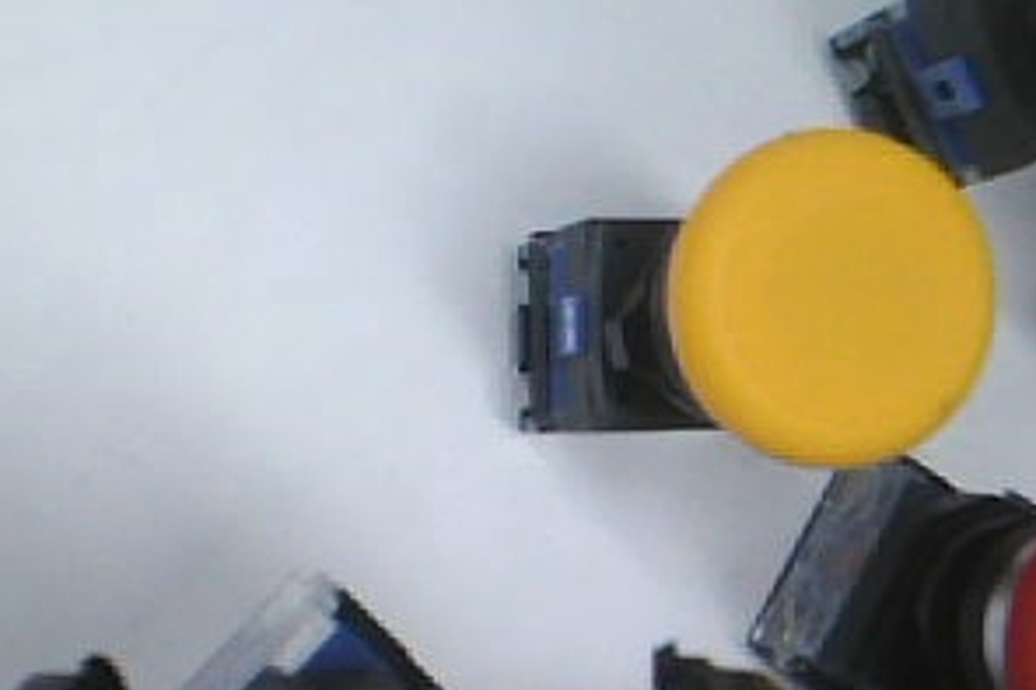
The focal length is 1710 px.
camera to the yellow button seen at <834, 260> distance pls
Depth: 7.5 inches.
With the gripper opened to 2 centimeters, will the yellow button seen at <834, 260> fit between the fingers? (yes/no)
no
